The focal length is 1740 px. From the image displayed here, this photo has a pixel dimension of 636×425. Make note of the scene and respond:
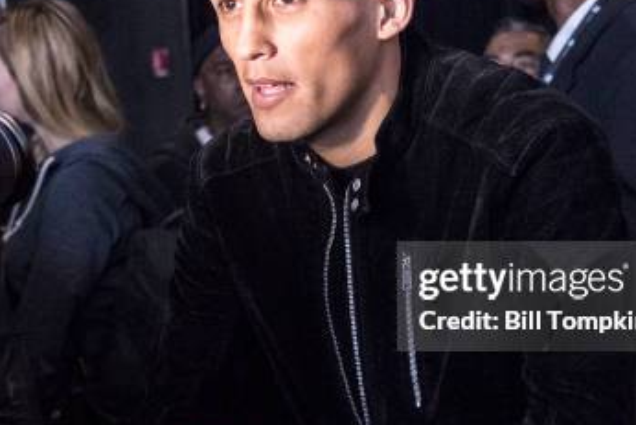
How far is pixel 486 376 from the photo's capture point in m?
1.76

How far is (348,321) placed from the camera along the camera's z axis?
70.6 inches

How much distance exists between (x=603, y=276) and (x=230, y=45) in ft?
1.46

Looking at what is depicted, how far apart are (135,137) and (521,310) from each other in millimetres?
3601

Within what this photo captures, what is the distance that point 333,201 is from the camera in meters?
1.78

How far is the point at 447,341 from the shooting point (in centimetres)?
175

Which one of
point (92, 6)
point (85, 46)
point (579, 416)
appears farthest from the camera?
point (92, 6)

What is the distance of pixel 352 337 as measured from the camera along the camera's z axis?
179 cm

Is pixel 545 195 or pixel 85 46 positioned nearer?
pixel 545 195

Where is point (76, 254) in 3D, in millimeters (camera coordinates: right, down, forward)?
(-424, 74, 3050)

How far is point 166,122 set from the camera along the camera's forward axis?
17.3ft

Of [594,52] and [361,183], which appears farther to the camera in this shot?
[594,52]

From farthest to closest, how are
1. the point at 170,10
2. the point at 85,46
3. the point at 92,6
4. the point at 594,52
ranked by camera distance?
the point at 92,6, the point at 170,10, the point at 85,46, the point at 594,52

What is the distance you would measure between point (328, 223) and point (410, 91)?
0.16 m

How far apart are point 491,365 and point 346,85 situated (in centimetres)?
32

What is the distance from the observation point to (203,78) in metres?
4.38

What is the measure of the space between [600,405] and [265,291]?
38cm

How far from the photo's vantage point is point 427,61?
1.82 m

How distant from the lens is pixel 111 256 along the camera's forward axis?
3088 mm

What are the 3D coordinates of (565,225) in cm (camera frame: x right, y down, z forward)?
(24, 1, 167)

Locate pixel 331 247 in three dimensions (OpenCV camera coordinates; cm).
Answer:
(1, 4, 179)

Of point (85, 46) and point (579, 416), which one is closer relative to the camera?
point (579, 416)

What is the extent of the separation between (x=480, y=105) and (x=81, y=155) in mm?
1561
